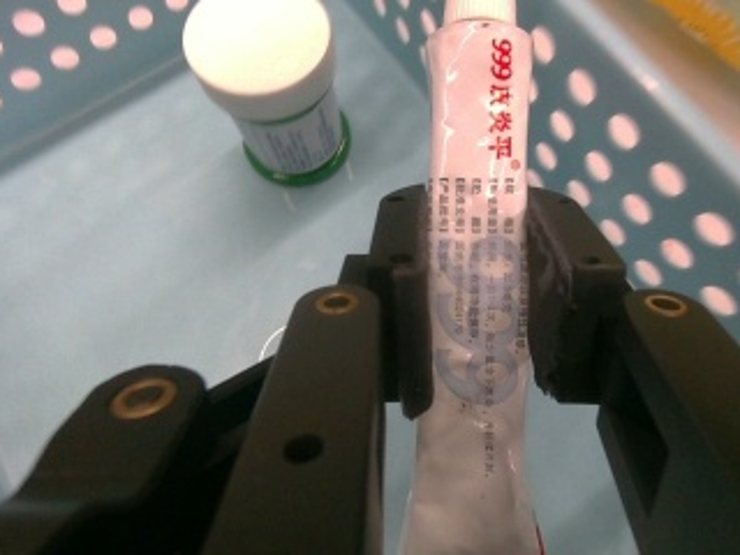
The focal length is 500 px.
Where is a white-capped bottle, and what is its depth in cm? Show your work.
Pixel: (267, 79)
Endpoints: (207, 93), (331, 78)
Size in the image = √((331 − 207)² + (93 − 78)²) = 125 px
Actual size ≈ 3.4 cm
Distance from the camera = focal length × actual size ÷ size in the image = 500 × 3.4 ÷ 125 = 13.6 cm
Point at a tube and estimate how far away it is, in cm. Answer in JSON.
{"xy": [475, 114], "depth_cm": 8.5}
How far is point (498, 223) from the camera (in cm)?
8.8
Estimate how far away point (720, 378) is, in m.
0.063
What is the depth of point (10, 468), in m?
0.163
